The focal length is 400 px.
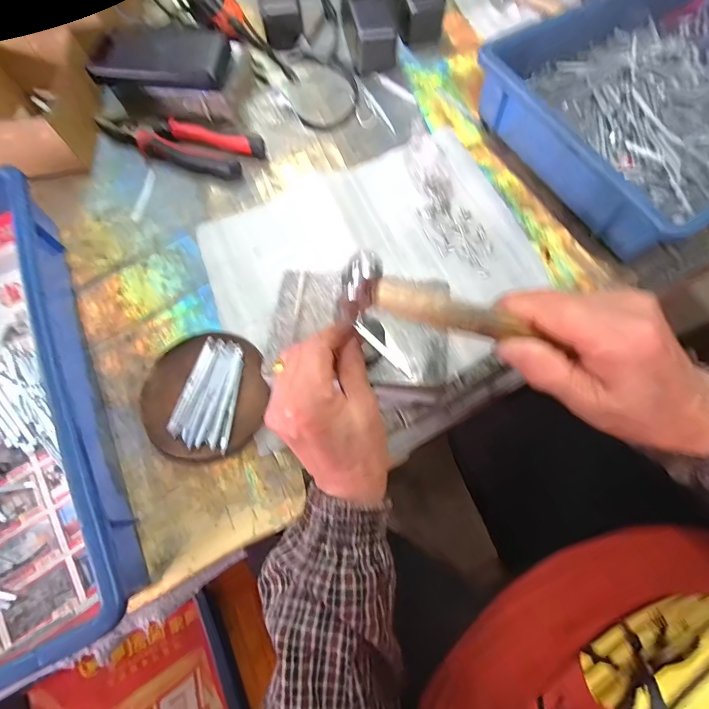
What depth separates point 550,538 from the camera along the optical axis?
0.435 metres

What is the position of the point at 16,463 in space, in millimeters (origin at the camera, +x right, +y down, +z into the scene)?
(-297, 95, 357)

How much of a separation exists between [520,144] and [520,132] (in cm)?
1.7

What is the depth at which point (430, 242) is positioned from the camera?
429 millimetres

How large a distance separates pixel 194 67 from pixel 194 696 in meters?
0.769

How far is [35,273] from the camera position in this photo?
34.9 centimetres

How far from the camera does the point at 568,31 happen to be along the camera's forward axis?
46.7 cm

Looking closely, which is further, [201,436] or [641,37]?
[641,37]

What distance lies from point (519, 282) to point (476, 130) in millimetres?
220

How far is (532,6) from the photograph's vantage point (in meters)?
0.556

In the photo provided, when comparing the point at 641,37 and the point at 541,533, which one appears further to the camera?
the point at 641,37

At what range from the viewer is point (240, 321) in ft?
1.315

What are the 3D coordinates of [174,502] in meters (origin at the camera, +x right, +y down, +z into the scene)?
(-0.156, 0.128, 0.351)

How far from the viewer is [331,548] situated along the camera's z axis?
0.240 m

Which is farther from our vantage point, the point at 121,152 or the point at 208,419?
the point at 121,152

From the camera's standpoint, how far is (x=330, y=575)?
0.229 meters

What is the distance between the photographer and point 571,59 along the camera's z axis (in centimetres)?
48.5

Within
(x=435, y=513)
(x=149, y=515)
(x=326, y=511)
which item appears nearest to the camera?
(x=326, y=511)

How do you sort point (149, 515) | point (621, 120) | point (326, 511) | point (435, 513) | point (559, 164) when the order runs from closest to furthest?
point (326, 511) < point (149, 515) < point (559, 164) < point (621, 120) < point (435, 513)

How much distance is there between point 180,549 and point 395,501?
0.603 metres

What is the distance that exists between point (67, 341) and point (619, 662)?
457mm

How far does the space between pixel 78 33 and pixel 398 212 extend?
1.410 feet

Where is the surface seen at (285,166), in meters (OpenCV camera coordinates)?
(-0.082, -0.225, 0.463)
